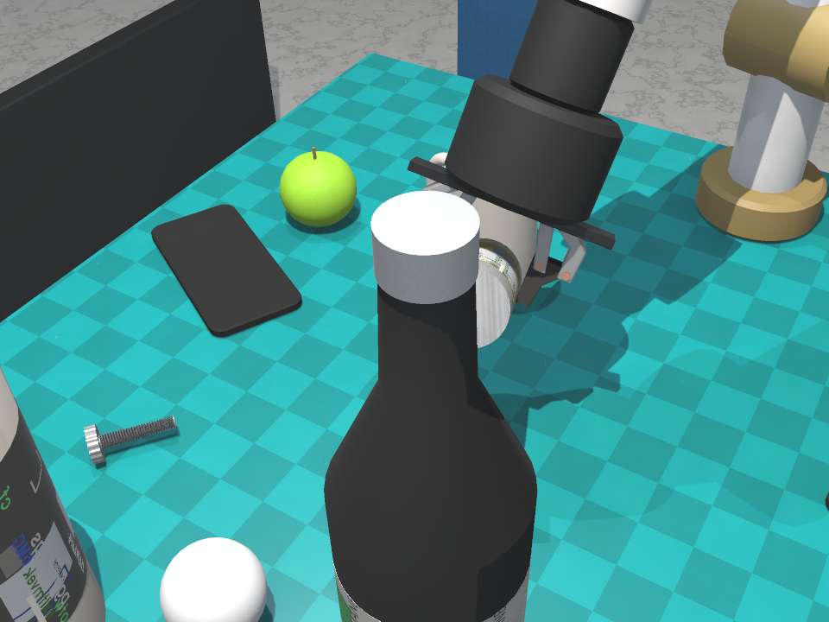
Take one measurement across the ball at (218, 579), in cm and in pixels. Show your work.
True span ≈ 5.1 cm
Endpoints: (162, 579), (265, 579)
Span in the image = 265 − 162 = 103 px
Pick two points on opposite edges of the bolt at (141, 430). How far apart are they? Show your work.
True span ≈ 5.3 cm
Endpoints: (87, 446), (174, 421)
Span in the image = √((174 − 87)² + (446 − 421)²) = 91 px
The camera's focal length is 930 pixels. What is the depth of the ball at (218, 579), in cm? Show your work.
Distance = focal length × true span / span in the image = 930 × 5.1 / 103 = 46.0 cm
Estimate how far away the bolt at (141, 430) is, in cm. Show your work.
Distance = focal length × true span / span in the image = 930 × 5.3 / 91 = 54.2 cm
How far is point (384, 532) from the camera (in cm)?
30.3
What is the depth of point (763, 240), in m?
0.728
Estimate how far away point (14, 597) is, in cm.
41.8
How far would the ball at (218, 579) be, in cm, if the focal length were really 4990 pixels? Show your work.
Distance = focal length × true span / span in the image = 4990 × 5.1 / 103 = 247.1 cm
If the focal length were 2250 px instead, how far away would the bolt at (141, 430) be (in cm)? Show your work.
Distance = focal length × true span / span in the image = 2250 × 5.3 / 91 = 131.0 cm
